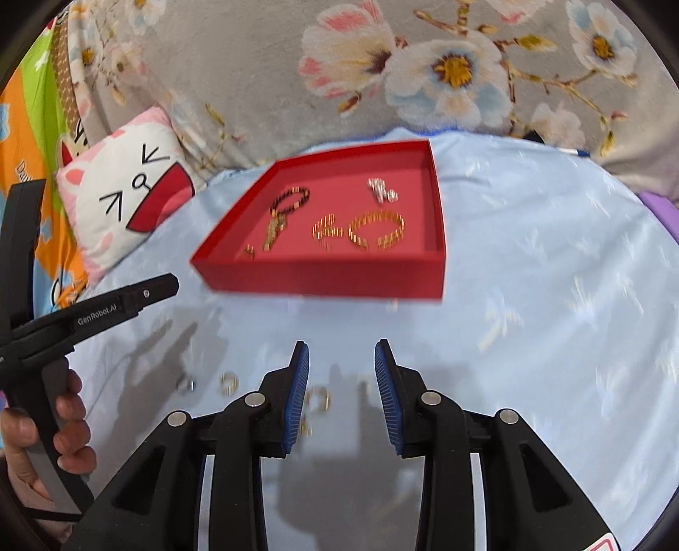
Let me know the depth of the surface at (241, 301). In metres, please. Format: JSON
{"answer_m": 0.250}

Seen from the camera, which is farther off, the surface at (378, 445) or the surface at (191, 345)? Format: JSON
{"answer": "surface at (191, 345)"}

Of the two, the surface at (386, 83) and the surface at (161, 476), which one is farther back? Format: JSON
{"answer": "surface at (386, 83)"}

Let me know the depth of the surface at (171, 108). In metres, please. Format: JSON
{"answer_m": 0.444}

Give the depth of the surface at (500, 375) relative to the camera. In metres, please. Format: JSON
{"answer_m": 0.144}

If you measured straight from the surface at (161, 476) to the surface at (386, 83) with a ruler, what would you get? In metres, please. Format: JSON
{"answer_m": 0.512}

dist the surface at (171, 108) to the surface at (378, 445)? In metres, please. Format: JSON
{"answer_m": 0.769}

